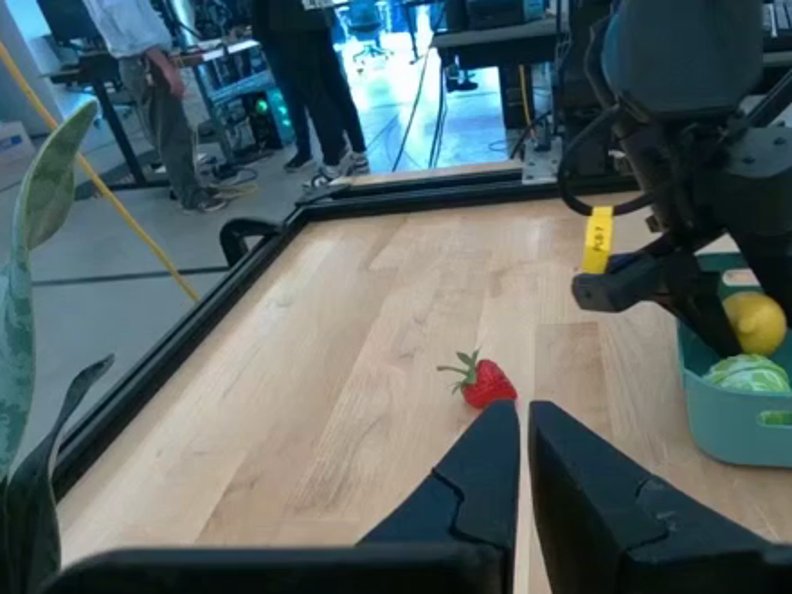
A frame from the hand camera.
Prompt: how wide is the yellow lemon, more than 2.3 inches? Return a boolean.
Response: false

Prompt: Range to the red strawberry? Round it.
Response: 15 inches

